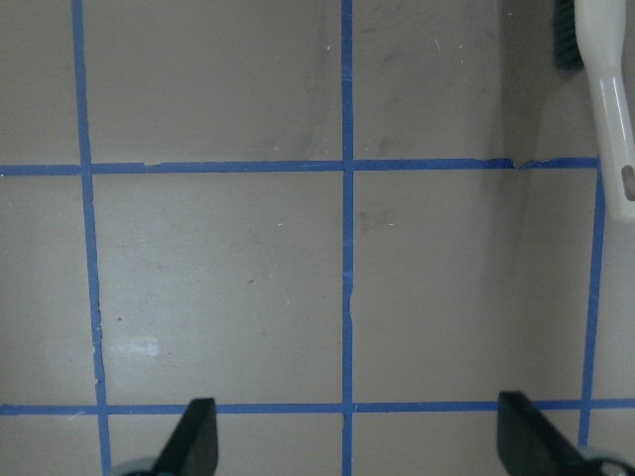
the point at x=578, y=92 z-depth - 41.8 centimetres
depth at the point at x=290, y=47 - 41.3 centimetres
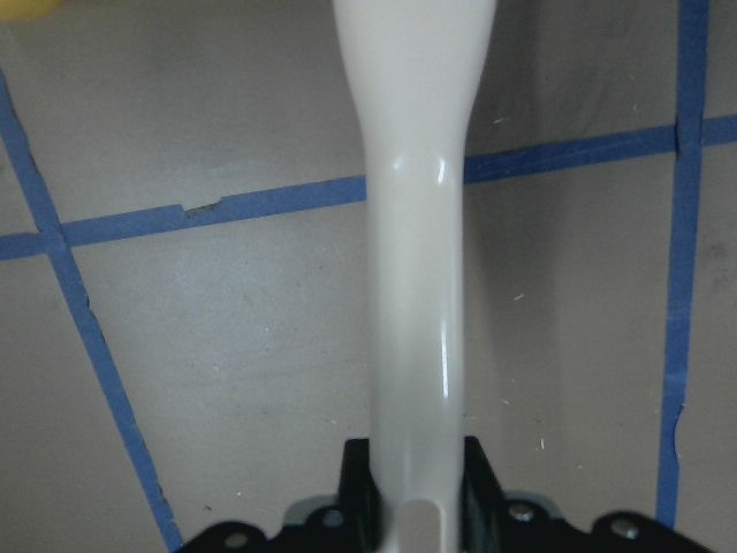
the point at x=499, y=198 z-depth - 20.2 centimetres
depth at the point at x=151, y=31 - 18.3 centimetres
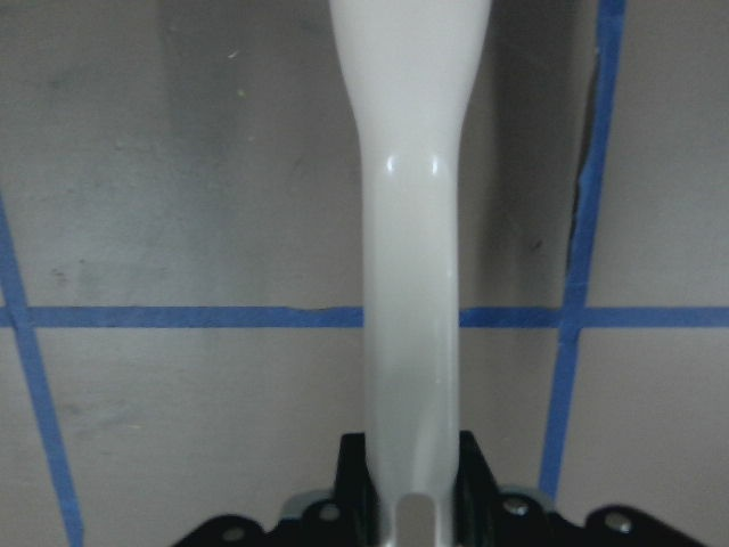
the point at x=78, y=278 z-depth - 22.1 centimetres
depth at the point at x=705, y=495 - 26.0 centimetres
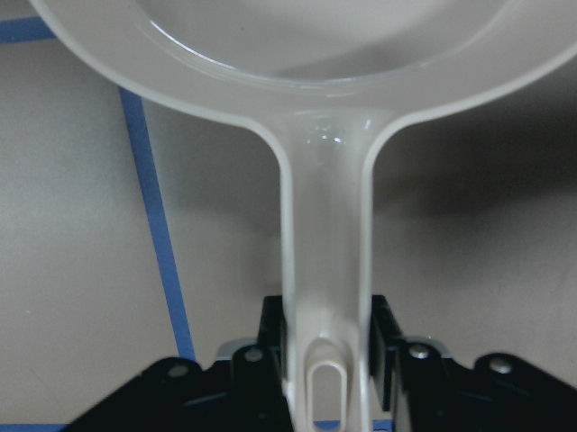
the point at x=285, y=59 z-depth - 18.6 centimetres
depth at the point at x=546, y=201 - 20.4 centimetres
